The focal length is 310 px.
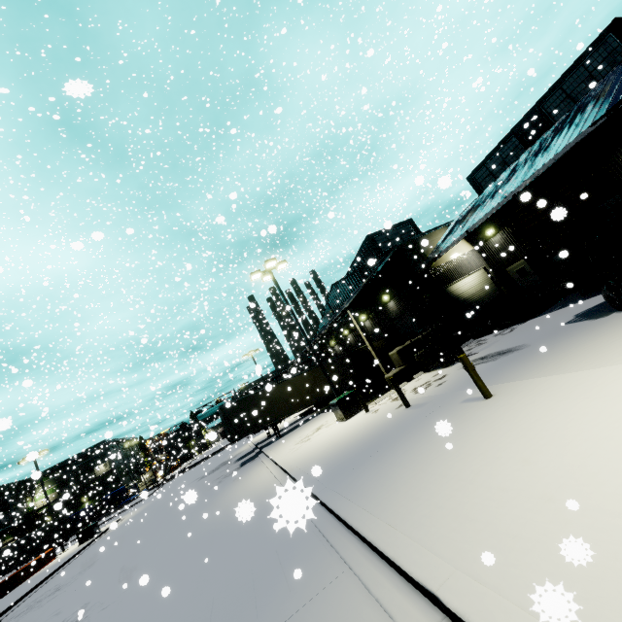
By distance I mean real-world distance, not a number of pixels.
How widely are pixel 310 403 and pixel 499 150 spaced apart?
2350cm

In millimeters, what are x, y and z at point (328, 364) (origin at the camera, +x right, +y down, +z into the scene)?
(1443, 4577, 26391)

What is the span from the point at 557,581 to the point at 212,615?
5.77 meters

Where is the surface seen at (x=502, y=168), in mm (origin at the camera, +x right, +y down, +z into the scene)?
(14031, -10408, 22734)

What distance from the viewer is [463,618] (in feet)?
8.93

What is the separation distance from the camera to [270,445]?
2269cm

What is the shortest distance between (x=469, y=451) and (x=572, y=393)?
213 centimetres

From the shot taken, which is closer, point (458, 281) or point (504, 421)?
point (504, 421)

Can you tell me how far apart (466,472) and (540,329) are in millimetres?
10135

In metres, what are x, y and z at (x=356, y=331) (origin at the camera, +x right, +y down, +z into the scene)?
(4.79, 2.21, 32.94)

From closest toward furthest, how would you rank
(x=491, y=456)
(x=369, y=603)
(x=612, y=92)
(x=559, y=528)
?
1. (x=559, y=528)
2. (x=369, y=603)
3. (x=491, y=456)
4. (x=612, y=92)

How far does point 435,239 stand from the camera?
75.6ft

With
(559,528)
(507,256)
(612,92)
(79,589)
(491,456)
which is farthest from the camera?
(507,256)

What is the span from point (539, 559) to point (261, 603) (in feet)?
14.5

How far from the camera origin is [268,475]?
14.4 m

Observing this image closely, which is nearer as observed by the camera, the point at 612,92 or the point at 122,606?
the point at 122,606

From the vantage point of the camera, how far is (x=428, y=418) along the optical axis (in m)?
8.74

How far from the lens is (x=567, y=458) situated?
3984mm

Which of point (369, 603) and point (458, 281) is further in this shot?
point (458, 281)

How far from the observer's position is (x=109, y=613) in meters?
8.42

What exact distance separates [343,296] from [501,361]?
21.6 m

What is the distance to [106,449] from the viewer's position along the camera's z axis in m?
74.7

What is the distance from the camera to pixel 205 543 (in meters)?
9.73
